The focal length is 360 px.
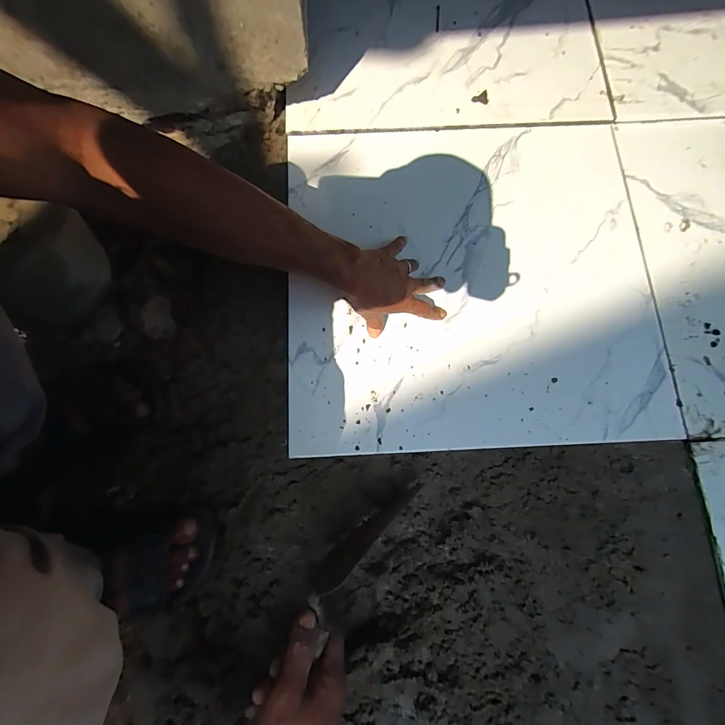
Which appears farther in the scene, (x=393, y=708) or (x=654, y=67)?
(x=654, y=67)

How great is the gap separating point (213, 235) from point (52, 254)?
286 mm

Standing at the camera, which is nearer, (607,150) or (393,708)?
(393,708)

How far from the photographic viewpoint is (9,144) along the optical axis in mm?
196

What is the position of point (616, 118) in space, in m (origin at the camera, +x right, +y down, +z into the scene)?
(0.389, -0.374, 0.558)

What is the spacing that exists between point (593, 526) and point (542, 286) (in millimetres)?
308

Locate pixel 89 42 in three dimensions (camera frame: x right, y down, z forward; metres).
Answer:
(-0.318, -0.373, 0.425)

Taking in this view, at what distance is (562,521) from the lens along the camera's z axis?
0.439 m

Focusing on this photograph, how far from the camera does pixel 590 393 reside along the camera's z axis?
1.522ft

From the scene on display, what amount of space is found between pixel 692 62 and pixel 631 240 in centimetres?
32.8

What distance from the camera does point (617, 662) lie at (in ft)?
1.322

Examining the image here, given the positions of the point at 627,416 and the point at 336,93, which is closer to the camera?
the point at 627,416

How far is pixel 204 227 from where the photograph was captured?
0.279 meters

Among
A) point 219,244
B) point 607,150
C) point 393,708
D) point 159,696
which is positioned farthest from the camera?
point 607,150

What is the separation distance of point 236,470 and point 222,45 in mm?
522

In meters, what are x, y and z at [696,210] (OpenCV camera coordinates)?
(0.479, -0.218, 0.524)

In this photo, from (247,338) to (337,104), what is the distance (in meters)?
0.383

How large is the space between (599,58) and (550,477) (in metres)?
0.651

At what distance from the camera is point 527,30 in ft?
1.923

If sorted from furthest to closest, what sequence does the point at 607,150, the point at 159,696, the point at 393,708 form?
the point at 607,150 > the point at 159,696 > the point at 393,708

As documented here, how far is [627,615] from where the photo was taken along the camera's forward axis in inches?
16.26

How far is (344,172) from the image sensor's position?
0.542m

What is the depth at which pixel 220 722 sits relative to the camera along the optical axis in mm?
410
